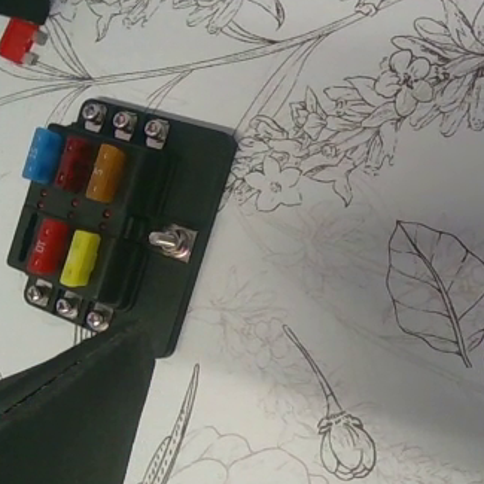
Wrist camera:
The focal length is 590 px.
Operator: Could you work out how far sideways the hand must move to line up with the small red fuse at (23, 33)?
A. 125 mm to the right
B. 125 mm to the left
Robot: B. 125 mm to the left
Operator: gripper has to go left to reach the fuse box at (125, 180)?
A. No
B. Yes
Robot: B. Yes
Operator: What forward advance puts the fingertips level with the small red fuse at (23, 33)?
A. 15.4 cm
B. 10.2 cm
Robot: A. 15.4 cm
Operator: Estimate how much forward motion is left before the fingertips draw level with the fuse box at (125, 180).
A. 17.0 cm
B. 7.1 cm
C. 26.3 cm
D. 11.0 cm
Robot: B. 7.1 cm
